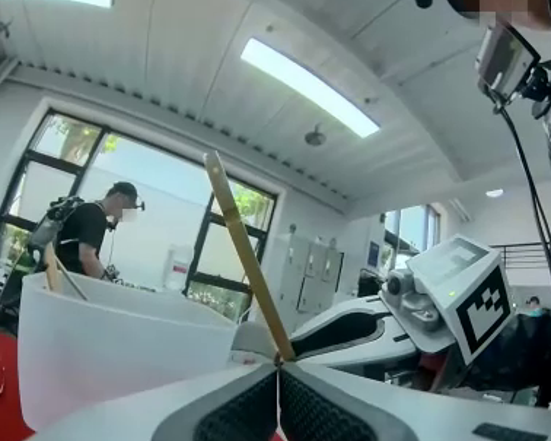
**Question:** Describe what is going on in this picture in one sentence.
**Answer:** A gripper holds a long, thin stick upright in a bright room, while a man wearing a cap and a backpack stands by the windows on the left.

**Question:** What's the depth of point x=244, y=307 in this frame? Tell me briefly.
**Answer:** The distance between the lens and point x=244, y=307 is 3.24 meters.

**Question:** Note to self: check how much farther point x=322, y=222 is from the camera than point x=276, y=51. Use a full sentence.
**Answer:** The offset in depth of point x=322, y=222 relative to point x=276, y=51 is 2.37 meters.

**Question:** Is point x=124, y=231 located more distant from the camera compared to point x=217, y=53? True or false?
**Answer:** true

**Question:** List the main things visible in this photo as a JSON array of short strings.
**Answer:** ["gripper fingers", "long thin stick", "white tub", "man in a cap", "windows", "ceiling light", "lockers", "block with a black and white marker", "cable"]

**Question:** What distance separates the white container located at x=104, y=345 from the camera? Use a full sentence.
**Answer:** The range from the camera to the white container located at x=104, y=345 is 0.24 meters.

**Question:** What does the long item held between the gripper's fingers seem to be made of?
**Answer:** It seems to be made of wood.

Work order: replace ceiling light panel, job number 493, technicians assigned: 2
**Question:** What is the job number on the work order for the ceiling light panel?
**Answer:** Job number 493

